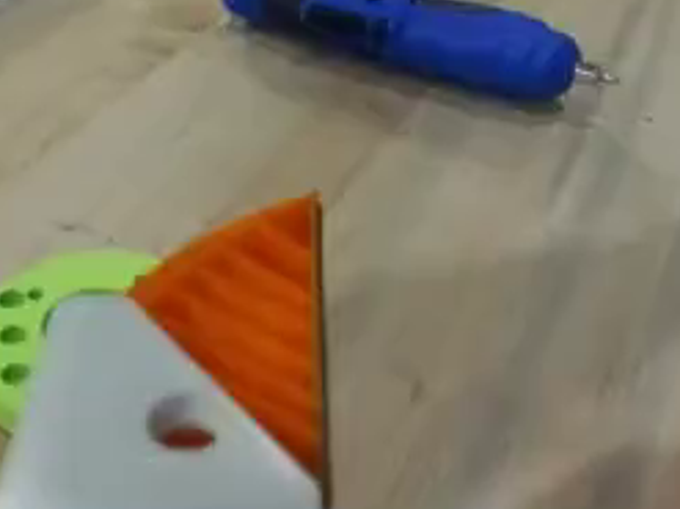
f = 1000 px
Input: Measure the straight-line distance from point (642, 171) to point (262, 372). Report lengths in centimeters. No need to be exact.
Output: approximately 40 cm
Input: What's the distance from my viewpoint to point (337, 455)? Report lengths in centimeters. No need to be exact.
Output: approximately 36 cm
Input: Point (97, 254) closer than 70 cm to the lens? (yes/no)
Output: yes
